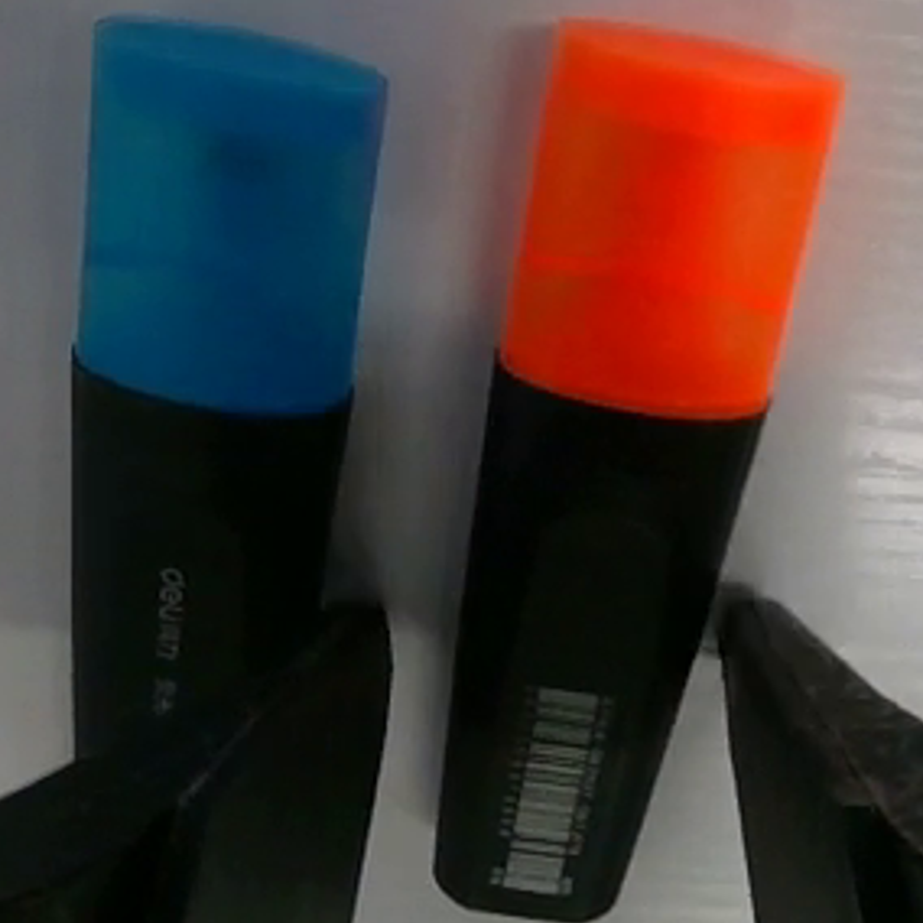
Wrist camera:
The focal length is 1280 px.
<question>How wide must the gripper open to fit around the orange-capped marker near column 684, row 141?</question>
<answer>My estimate is 0.025 metres.</answer>
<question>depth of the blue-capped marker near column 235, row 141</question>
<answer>0.113 metres from the camera.</answer>
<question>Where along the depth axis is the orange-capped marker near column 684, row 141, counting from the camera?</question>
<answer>Approximately 0.110 metres.</answer>
